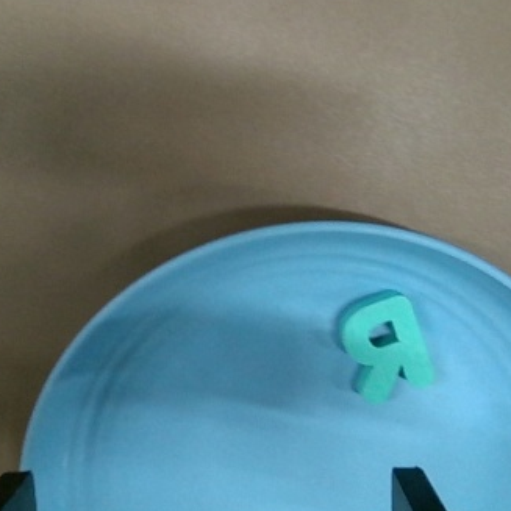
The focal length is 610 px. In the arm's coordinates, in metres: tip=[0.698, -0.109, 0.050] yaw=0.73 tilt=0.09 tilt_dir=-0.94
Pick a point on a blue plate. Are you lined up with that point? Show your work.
Blue plate: at (208, 458)
Where the gripper would land: (223, 401)
Offset right in the image ≈ -0.006 m
Offset up in the image ≈ -0.022 m
Image right, in the arm's axes = (cos(yaw), sin(yaw)) = (cos(0.73), sin(0.73)) = (0.745, 0.667)
Image up, in the arm's axes = (-sin(yaw), cos(yaw)) = (-0.667, 0.745)
Move = offset right × image right + offset up × image up = -0.006 × (0.745, 0.667) + (-0.022) × (-0.667, 0.745) = (0.010, -0.020) m
Goal = tip + move = (0.698, -0.109) + (0.010, -0.020) = (0.708, -0.129) m
Distance to move = √(0.010² + (-0.020)²) = 0.022 m
Lined up (within 0.02 m)? 0.022 ≥ 0.02, so no
